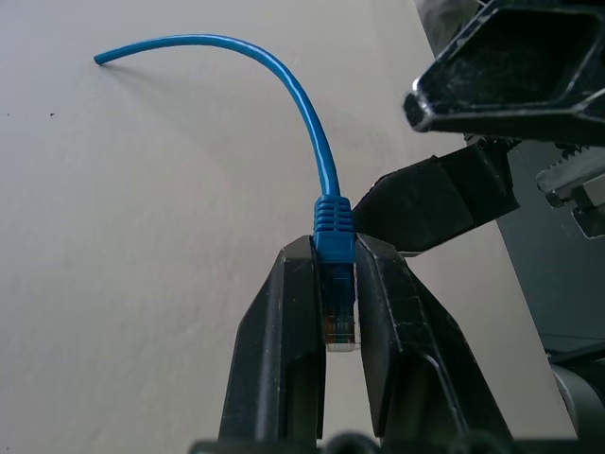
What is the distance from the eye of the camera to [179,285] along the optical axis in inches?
5.94

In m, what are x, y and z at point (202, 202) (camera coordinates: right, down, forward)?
(-0.048, -0.012, 0.179)

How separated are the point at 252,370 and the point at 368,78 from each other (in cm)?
28.3

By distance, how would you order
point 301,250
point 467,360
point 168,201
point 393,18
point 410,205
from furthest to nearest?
point 393,18 → point 168,201 → point 410,205 → point 301,250 → point 467,360

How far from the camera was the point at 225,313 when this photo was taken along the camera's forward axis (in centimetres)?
14.7

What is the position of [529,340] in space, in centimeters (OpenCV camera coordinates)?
(10.6, 5.2, 17.2)

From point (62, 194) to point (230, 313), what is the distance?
90 millimetres

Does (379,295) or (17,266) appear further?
(17,266)

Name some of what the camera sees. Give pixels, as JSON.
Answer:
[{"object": "blue cable", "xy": [321, 142]}]

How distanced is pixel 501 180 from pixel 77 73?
0.223m

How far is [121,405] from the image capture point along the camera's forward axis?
4.69 inches

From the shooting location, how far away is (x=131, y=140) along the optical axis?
19.0 cm

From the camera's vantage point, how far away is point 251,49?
153 millimetres

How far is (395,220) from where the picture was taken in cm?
12.2

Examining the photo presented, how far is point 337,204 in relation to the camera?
101 millimetres

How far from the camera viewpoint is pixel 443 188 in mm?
122

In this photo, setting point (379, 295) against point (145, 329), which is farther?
point (145, 329)
